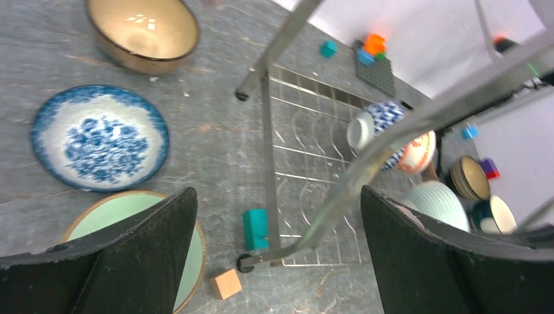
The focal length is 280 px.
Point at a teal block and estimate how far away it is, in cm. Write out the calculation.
Location: (255, 216)
Edge pixels: (253, 208), (257, 249)
Size in the image = sqrt((257 - 253)^2 + (249 - 208)^2) = 41 px
Physical size: about 5.1 cm
Depth = focal length * physical size / size in the image = 280 * 5.1 / 41 = 34.8 cm
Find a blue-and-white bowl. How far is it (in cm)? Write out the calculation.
Location: (100, 134)
Edge pixels: (99, 85), (99, 191)
Size in the image = 191 - 85 = 106 px
Physical size: about 11.2 cm
Depth = focal length * physical size / size in the image = 280 * 11.2 / 106 = 29.6 cm
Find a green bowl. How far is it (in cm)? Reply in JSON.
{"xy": [123, 204], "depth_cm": 26.4}
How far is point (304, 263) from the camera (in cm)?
40.4
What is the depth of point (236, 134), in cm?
43.0
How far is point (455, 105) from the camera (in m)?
0.149
